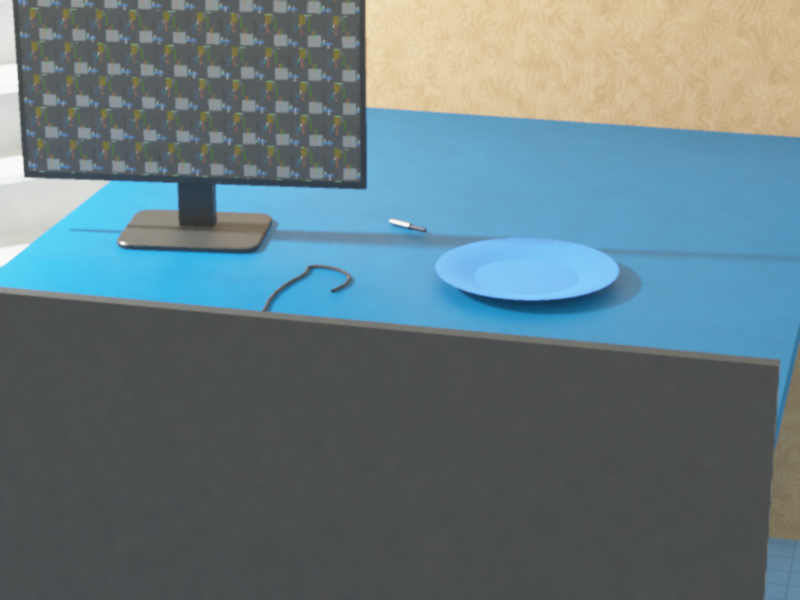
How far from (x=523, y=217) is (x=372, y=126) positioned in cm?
57.5

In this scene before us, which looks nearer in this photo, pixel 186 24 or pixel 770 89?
pixel 186 24

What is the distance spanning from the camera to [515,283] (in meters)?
3.118

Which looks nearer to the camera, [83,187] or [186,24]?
[186,24]

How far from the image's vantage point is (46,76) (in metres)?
3.270

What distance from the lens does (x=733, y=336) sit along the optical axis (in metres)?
2.934

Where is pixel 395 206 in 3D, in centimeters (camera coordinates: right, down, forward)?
(-0.7, -15.0, 346.6)

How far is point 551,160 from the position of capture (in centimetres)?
370.3

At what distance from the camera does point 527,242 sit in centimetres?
325.3

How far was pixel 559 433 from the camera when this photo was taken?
99.21 inches

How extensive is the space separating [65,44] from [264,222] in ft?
1.344

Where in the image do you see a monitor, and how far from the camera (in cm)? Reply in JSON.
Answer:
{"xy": [194, 104], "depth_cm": 326.0}

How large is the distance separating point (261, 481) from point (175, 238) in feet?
2.421

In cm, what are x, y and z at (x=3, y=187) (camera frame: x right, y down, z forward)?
(-83.6, -23.7, 454.6)

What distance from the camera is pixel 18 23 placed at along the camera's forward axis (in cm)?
324.6

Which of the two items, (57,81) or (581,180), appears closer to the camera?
(57,81)

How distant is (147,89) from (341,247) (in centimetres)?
37.8

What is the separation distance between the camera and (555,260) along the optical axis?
320.7cm
